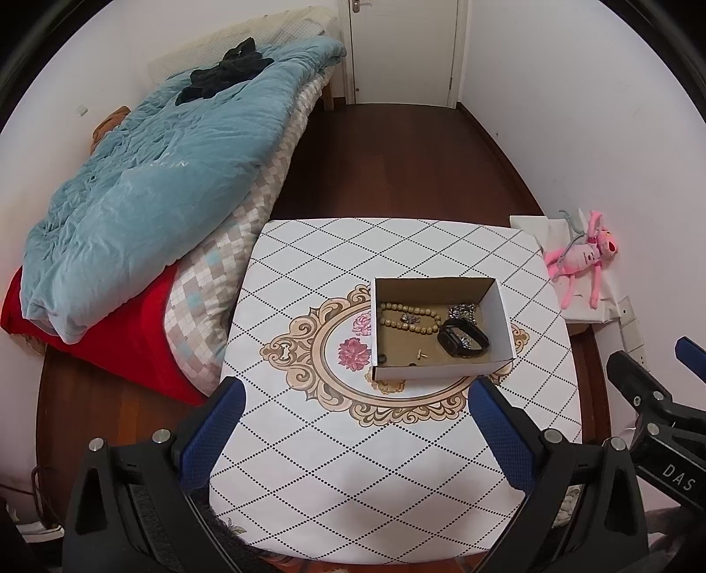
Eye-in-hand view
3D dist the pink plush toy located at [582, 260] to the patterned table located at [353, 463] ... 88.3 centimetres
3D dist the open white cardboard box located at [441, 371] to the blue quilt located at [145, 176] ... 59.5 centimetres
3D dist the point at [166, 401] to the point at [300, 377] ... 76.3 centimetres
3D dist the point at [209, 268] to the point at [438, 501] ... 50.7 centimetres
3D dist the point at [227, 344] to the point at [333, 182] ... 105.2 centimetres
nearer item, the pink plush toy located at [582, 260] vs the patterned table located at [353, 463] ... The patterned table
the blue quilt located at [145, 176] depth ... 35.6 centimetres
